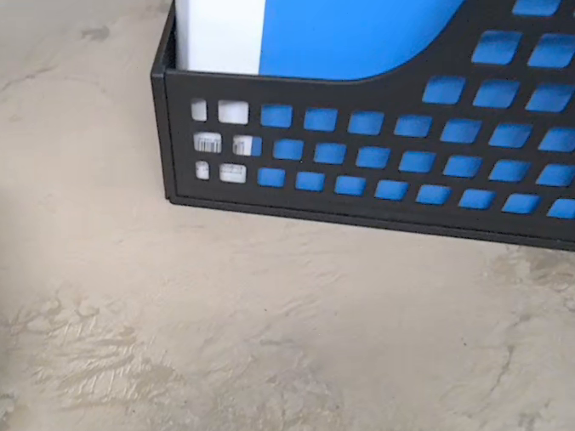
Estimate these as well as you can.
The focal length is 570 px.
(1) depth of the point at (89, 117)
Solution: That's 379 mm.
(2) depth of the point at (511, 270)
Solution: That's 333 mm.
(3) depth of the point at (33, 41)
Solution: That's 422 mm.
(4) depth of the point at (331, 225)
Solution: That's 341 mm.
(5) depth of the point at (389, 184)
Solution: That's 322 mm.
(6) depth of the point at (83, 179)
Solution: That's 347 mm.
